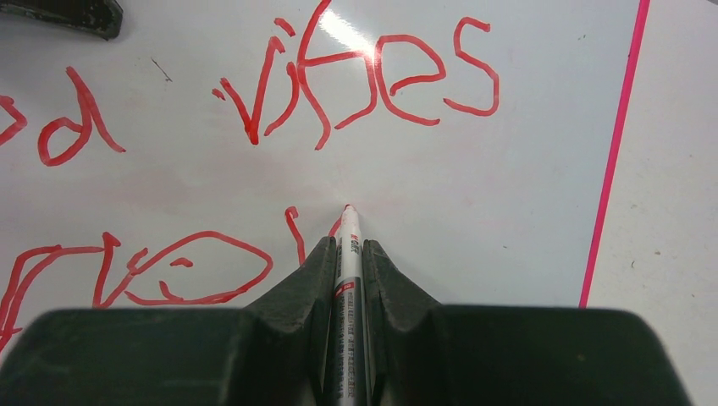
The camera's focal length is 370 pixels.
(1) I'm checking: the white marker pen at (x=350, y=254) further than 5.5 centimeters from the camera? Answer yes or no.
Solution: Yes
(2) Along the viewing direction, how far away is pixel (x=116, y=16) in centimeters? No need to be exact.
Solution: About 13 centimeters
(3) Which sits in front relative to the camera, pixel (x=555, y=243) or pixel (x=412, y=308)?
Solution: Pixel (x=412, y=308)
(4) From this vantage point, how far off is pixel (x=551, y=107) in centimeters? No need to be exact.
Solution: About 18 centimeters
